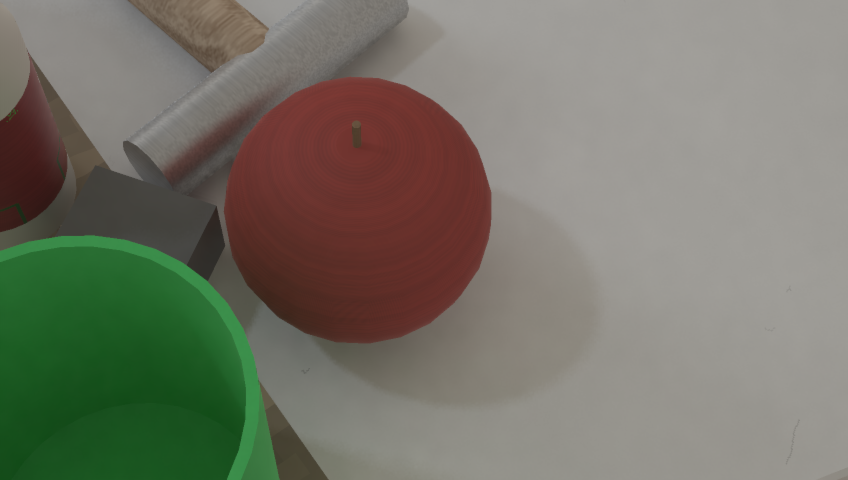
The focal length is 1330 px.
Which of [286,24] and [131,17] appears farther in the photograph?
[131,17]

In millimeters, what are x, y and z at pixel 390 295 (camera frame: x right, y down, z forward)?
(-10, 16, 380)

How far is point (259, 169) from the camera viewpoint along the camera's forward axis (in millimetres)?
383

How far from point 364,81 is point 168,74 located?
4.30 inches

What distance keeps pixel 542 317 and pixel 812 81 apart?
0.461 ft

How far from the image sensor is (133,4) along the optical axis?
1.577 ft

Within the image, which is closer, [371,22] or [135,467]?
[135,467]

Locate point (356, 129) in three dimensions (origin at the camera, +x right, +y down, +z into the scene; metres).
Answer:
(-0.019, -0.031, 0.368)

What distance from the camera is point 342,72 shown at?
48.1 centimetres

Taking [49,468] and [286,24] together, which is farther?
[286,24]

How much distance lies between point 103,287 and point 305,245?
0.059m

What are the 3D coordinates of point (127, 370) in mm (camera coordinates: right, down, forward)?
(-87, 38, 391)

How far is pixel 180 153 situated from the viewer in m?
0.434

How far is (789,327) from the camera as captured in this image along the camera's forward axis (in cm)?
43.7

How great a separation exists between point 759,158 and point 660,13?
0.229ft

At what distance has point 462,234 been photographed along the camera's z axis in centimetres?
38.6

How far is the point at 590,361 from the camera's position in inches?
16.91

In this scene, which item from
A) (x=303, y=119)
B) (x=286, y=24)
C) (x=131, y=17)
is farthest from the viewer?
(x=131, y=17)

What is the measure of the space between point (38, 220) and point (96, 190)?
2.6 cm

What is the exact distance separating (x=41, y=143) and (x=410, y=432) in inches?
5.72

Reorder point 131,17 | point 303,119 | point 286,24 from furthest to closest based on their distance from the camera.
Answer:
point 131,17
point 286,24
point 303,119

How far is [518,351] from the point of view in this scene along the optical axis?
16.95 inches

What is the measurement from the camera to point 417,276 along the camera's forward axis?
0.380 m
